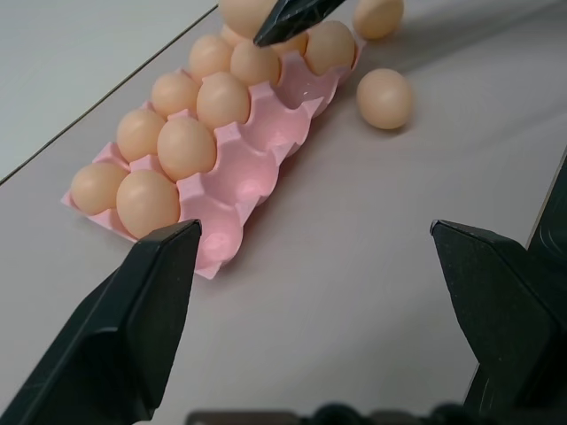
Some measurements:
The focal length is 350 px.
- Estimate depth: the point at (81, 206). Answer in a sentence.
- The point at (81, 206) appears at a camera distance of 0.220 m.
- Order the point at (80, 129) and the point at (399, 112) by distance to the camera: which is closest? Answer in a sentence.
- Of the point at (80, 129) and the point at (399, 112), the lower depth value goes to the point at (399, 112).
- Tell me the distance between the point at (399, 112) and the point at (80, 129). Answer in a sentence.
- The vector from the point at (399, 112) to the point at (80, 129) has a length of 0.279 m.
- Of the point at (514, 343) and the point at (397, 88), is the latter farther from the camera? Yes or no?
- yes
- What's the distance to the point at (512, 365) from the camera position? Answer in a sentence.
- The distance from the camera to the point at (512, 365) is 0.068 m.
